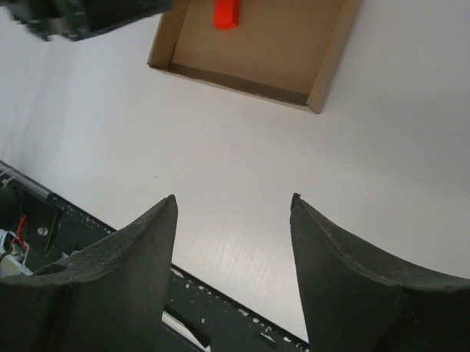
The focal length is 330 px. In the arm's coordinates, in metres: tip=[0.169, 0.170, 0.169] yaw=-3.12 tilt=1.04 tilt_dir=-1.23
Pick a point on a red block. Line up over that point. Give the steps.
Red block: at (226, 4)
Spot straight below the gripper: (322, 197)
Gap right in the picture ≈ -0.094 m
Gap up in the picture ≈ 0.201 m
Picture right, in the arm's axes = (cos(yaw), sin(yaw)) = (cos(-3.12), sin(-3.12)) = (-1.000, -0.022)
Picture up, in the arm's axes = (-sin(yaw), cos(yaw)) = (0.022, -1.000)
Move = gap right × picture right + gap up × picture up = -0.094 × (-1.000, -0.022) + 0.201 × (0.022, -1.000) = (0.098, -0.199) m
New position = tip + move = (0.169, 0.170) + (0.098, -0.199) = (0.267, -0.029) m
Length of the move = √(0.098² + (-0.199)²) = 0.222 m
Already lined up (within 0.02 m)? 0.222 ≥ 0.02, so no
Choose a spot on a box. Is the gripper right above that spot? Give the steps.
Box: at (269, 36)
Spot straight below the gripper: (322, 197)
Gap right in the picture ≈ -0.051 m
Gap up in the picture ≈ 0.161 m
Picture right, in the arm's axes = (cos(yaw), sin(yaw)) = (cos(-3.12), sin(-3.12)) = (-1.000, -0.022)
Picture up, in the arm's axes = (-sin(yaw), cos(yaw)) = (0.022, -1.000)
Move = gap right × picture right + gap up × picture up = -0.051 × (-1.000, -0.022) + 0.161 × (0.022, -1.000) = (0.055, -0.160) m
New position = tip + move = (0.169, 0.170) + (0.055, -0.160) = (0.224, 0.010) m
Length of the move = √(0.055² + (-0.160)²) = 0.169 m
Lined up (within 0.02 m)? 0.169 ≥ 0.02, so no
